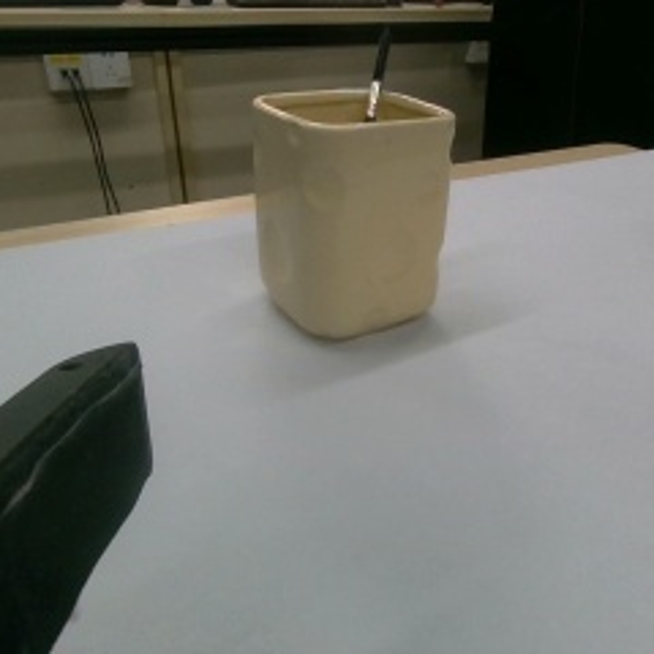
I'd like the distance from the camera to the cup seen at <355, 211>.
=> 26.4 cm
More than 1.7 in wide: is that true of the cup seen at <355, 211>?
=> yes
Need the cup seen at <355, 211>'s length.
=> 13.5 cm
